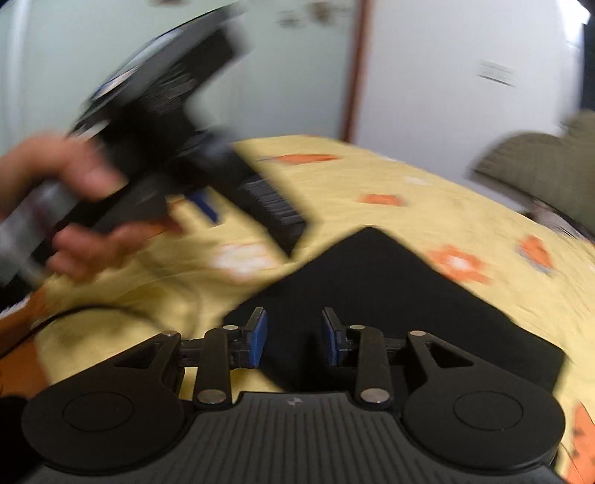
(1) I'd like to know the distance between pixel (x=437, y=248) and pixel (x=395, y=45). Measure in cm. Number only.
Solution: 142.9
(2) Need the closer of pixel (x=450, y=226) and pixel (x=382, y=245) to the camera.
Solution: pixel (x=382, y=245)
(3) Which has the lower depth value, pixel (x=355, y=77) or pixel (x=245, y=135)?
Solution: pixel (x=245, y=135)
